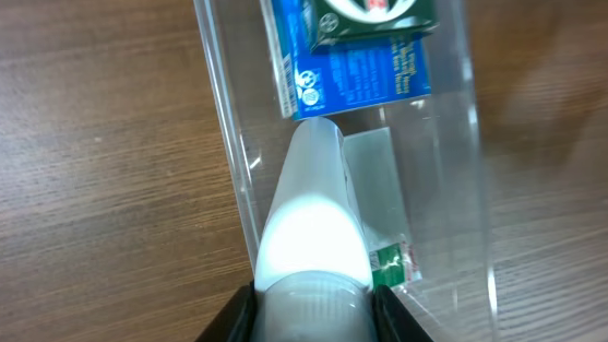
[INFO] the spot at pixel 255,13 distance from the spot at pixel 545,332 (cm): 39.3
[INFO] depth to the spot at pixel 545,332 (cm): 33.3
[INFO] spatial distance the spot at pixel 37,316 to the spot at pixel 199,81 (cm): 19.7
